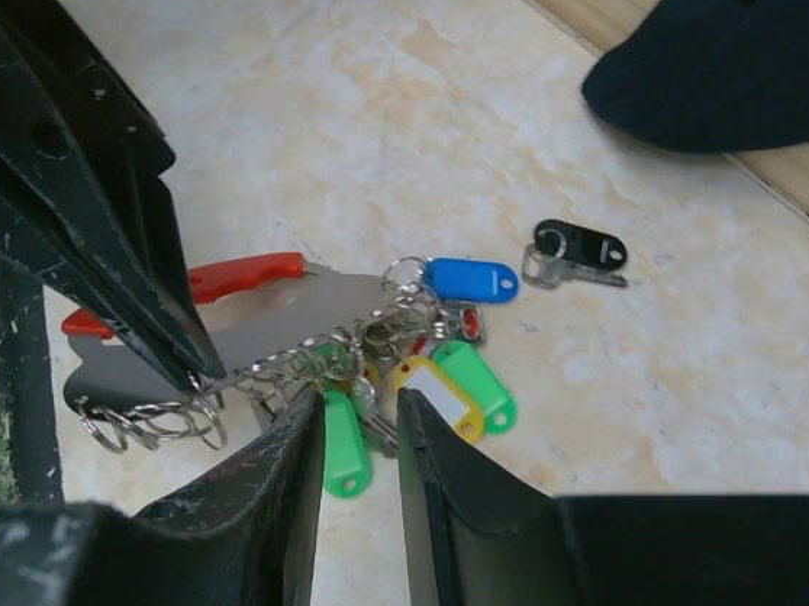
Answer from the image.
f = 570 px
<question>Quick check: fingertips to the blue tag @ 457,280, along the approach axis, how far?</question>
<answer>11.6 cm.</answer>
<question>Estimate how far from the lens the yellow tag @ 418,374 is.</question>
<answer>26.3 cm.</answer>
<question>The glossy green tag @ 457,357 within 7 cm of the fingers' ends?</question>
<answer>No.</answer>
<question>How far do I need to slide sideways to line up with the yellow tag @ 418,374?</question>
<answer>2.2 cm to the right.</answer>
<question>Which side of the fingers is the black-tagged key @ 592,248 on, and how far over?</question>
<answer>11.3 cm to the right.</answer>
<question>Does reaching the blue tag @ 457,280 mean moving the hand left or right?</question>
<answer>Right.</answer>
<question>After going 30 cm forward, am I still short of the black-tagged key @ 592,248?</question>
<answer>No.</answer>
